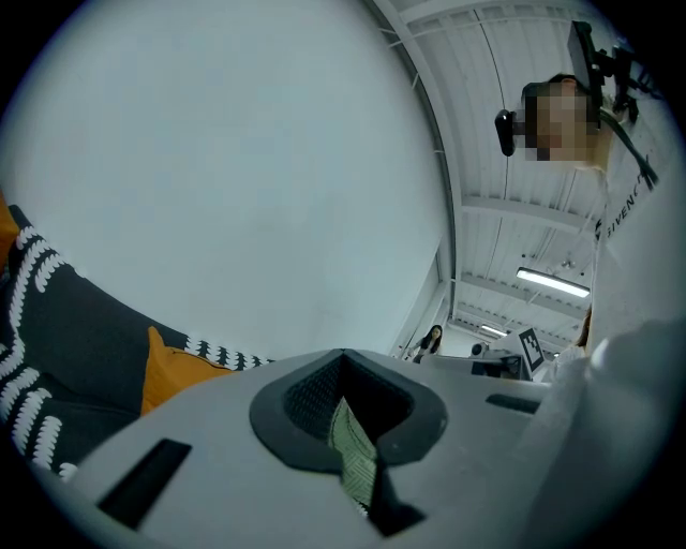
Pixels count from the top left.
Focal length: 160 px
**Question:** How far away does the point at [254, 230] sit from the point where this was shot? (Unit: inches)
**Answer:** Approximately 18.3 inches.

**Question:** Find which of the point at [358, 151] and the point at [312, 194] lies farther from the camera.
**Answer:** The point at [358, 151].

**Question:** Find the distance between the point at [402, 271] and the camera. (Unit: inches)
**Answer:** Approximately 49.7 inches.

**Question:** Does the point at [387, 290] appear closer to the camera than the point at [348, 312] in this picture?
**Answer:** No.

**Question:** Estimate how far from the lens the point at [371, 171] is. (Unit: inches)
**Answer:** Approximately 29.8 inches.

